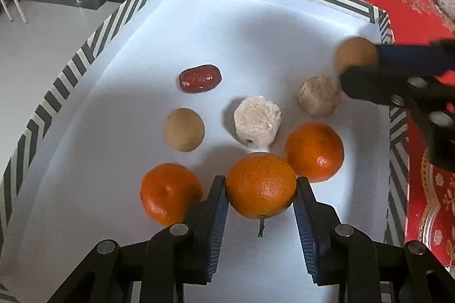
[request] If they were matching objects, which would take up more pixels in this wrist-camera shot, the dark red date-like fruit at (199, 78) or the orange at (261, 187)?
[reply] the orange
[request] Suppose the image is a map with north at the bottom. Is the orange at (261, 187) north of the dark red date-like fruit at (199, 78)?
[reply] yes
